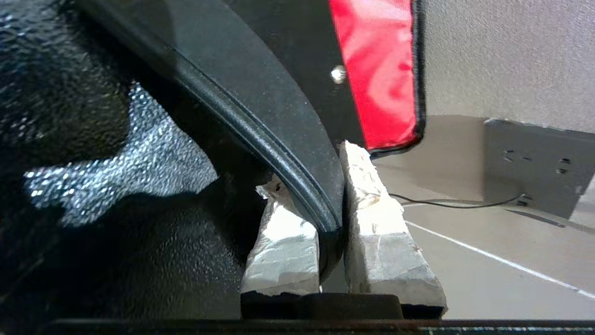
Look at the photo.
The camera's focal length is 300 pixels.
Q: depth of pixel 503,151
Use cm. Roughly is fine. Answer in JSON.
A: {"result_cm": 29}
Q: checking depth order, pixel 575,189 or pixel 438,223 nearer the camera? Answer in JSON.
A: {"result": "pixel 575,189"}
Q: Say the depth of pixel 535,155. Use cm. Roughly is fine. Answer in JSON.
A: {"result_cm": 27}
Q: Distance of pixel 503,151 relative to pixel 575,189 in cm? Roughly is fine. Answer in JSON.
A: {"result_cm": 7}
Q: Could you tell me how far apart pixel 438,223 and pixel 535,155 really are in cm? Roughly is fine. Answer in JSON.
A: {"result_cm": 24}
